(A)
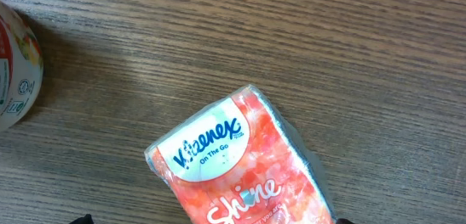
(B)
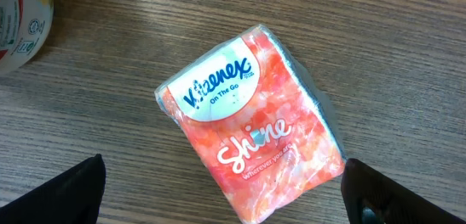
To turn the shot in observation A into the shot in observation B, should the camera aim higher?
No.
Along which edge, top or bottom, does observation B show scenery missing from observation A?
Bottom.
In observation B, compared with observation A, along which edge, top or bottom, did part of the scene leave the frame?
Top.
